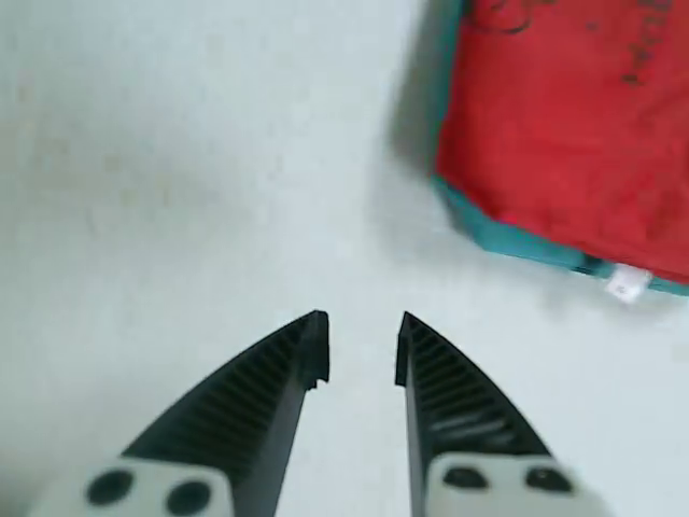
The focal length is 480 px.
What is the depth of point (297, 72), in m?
0.230
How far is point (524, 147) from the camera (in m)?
0.200
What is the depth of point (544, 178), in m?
0.199
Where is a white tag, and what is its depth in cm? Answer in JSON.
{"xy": [628, 282], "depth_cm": 23.1}
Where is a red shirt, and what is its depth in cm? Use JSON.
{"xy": [570, 119], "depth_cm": 20.7}
